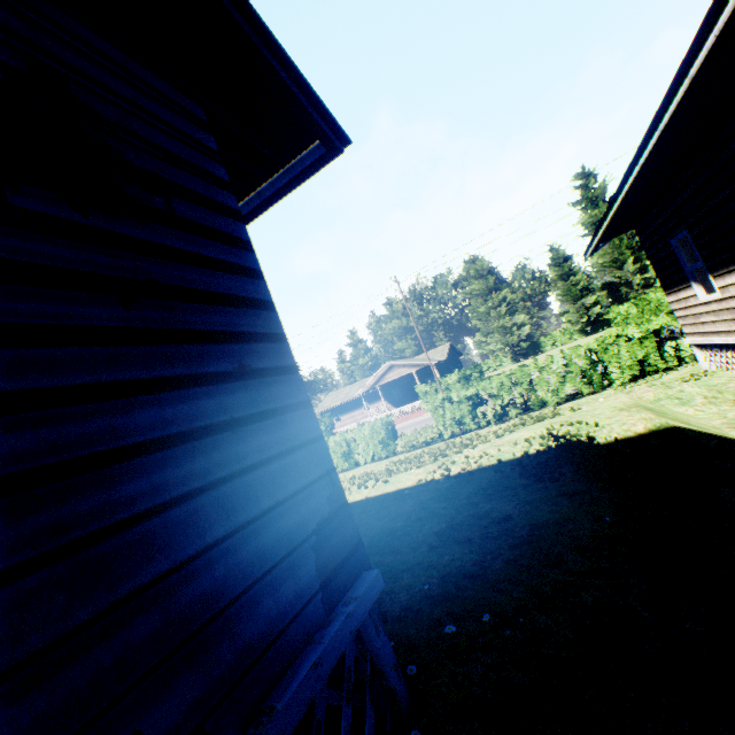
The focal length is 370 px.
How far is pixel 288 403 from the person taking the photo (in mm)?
2242

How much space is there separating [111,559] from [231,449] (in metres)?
0.63

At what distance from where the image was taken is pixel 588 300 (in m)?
62.4

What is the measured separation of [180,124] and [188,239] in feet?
3.11

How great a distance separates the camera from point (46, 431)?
3.84 feet

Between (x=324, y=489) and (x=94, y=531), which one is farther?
(x=324, y=489)

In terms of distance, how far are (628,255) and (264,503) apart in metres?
82.7

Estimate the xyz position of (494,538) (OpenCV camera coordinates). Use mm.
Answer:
(1299, 1746, 3762)

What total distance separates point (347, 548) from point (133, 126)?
2.67 meters

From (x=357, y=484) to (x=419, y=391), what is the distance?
81.7 feet

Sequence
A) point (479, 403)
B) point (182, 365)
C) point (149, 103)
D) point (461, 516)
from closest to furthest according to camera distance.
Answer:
point (182, 365), point (149, 103), point (461, 516), point (479, 403)

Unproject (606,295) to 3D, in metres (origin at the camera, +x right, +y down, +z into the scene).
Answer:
(47.20, -14.15, 72.44)

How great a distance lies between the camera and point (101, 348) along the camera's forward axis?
1.41 m

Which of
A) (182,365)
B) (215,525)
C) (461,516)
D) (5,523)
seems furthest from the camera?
(461,516)

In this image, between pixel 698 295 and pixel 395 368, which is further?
pixel 395 368

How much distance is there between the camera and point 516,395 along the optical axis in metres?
14.1

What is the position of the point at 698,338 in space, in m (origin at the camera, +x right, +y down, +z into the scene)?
(8.45, -0.75, 9.37)

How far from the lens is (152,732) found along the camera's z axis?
111 centimetres

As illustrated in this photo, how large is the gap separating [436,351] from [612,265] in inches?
1728

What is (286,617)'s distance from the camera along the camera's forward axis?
1661mm

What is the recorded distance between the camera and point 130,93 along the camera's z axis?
2084 millimetres

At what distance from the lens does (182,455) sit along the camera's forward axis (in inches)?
60.1

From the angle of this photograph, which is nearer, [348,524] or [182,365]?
[182,365]
